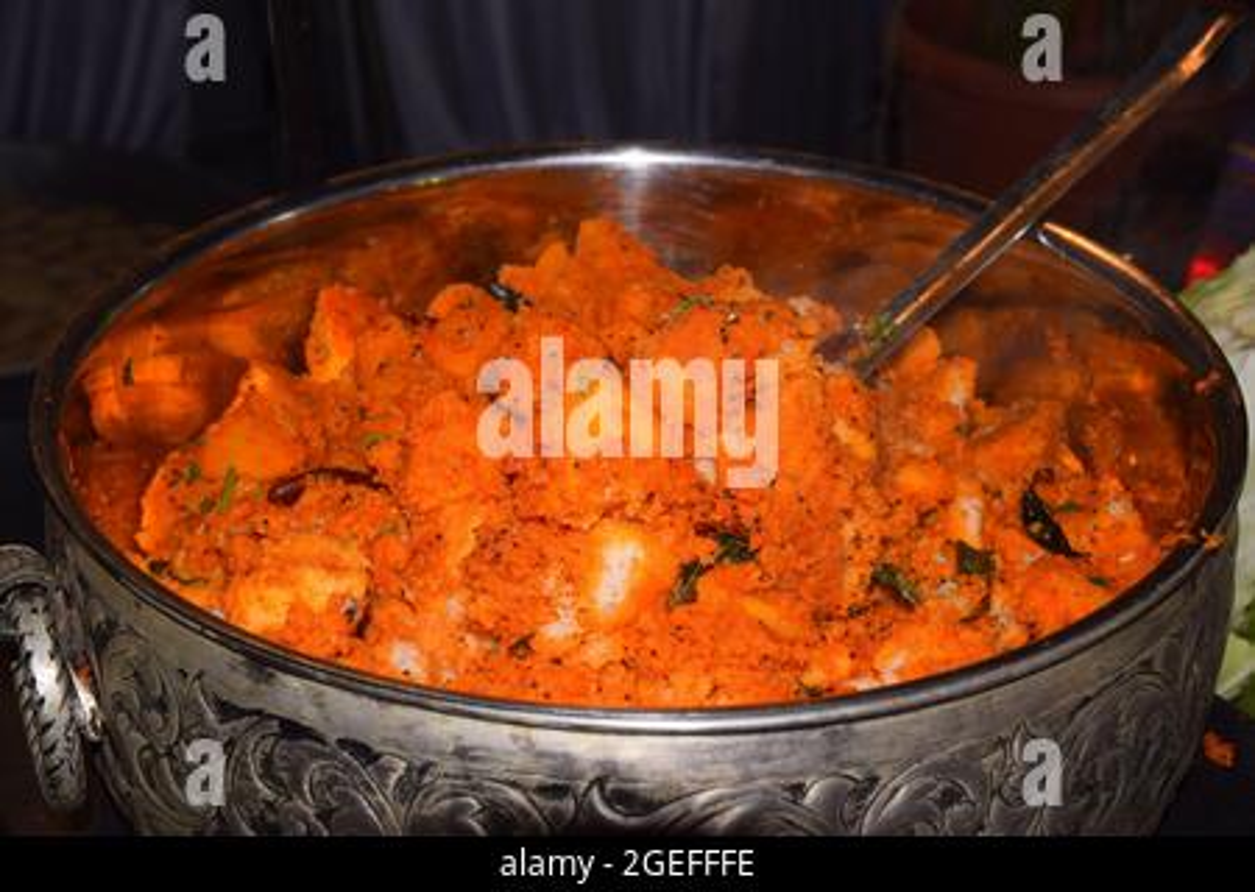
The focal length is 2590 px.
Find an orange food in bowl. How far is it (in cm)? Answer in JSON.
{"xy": [620, 539], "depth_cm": 66.3}
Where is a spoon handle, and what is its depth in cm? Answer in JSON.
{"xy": [1033, 193], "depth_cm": 76.3}
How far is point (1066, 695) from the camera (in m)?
0.62
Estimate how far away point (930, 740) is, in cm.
60.3
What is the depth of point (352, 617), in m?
0.68
